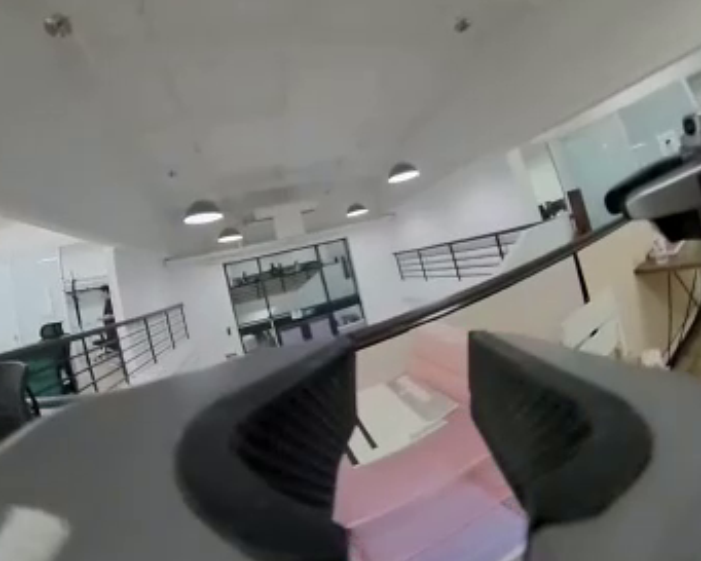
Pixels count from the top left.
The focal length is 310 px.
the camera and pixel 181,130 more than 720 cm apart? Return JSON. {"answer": false}
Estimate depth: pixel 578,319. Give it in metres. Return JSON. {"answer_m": 0.975}
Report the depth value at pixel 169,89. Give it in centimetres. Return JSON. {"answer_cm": 279.5}
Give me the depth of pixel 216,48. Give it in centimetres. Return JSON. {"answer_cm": 240.4}
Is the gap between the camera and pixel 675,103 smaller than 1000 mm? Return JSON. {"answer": false}
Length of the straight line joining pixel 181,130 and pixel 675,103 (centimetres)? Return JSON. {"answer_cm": 704.0}
